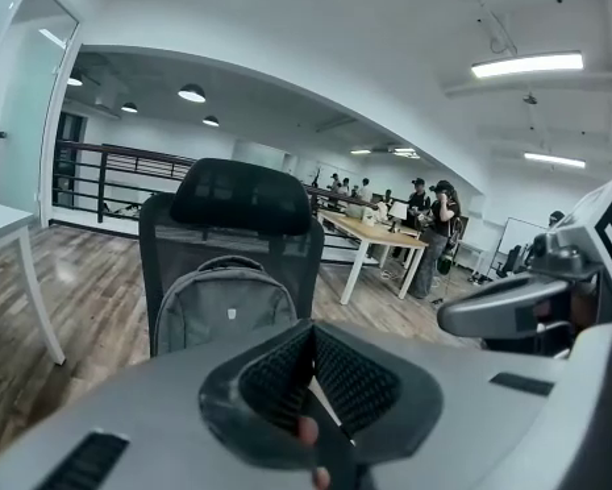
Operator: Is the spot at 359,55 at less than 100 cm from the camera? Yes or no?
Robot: no
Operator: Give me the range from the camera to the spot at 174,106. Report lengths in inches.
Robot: Its depth is about 141.1 in.
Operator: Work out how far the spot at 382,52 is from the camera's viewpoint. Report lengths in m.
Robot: 1.969 m, roughly.
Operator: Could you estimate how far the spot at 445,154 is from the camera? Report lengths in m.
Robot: Depth: 3.284 m.
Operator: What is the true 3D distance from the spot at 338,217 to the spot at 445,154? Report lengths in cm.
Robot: Estimated: 309.2 cm.
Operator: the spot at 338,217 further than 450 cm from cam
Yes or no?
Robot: no
